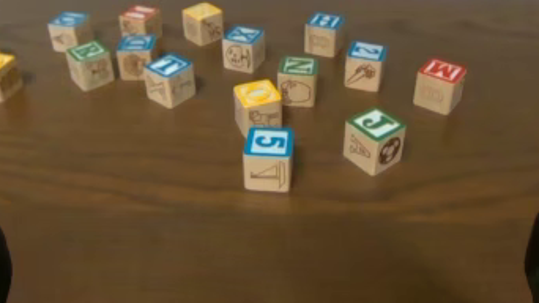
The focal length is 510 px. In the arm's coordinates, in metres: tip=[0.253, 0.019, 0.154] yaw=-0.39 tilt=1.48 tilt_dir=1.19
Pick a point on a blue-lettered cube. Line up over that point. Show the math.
Blue-lettered cube: pixel (243, 43)
Going straight down, the gripper lands: below the picture
Offset right in the picture ≈ -0.022 m
Offset up in the picture ≈ 0.345 m
Picture right, in the arm's axes = (cos(yaw), sin(yaw)) = (cos(-0.39), sin(-0.39)) = (0.925, -0.380)
Picture up, in the arm's axes = (-sin(yaw), cos(yaw)) = (0.380, 0.925)
Move = offset right × picture right + offset up × picture up = -0.022 × (0.925, -0.380) + 0.345 × (0.380, 0.925) = (0.111, 0.327) m
Target = tip + move = (0.253, 0.019) + (0.111, 0.327) = (0.364, 0.346) m
Length of the move = √(0.111² + 0.327²) = 0.345 m
Lined up before the move (within 0.02 m)? 0.345 ≥ 0.02, so no
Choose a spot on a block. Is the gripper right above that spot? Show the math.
Block: pixel (374, 133)
Going straight down, the gripper lands: below the picture
Offset right in the picture ≈ 0.070 m
Offset up in the picture ≈ 0.214 m
Picture right, in the arm's axes = (cos(yaw), sin(yaw)) = (cos(-0.39), sin(-0.39)) = (0.925, -0.380)
Picture up, in the arm's axes = (-sin(yaw), cos(yaw)) = (0.380, 0.925)
Move = offset right × picture right + offset up × picture up = 0.070 × (0.925, -0.380) + 0.214 × (0.380, 0.925) = (0.146, 0.171) m
Target = tip + move = (0.253, 0.019) + (0.146, 0.171) = (0.399, 0.190) m
Length of the move = √(0.146² + 0.171²) = 0.225 m
Lined up (within 0.02 m)? 0.225 ≥ 0.02, so no
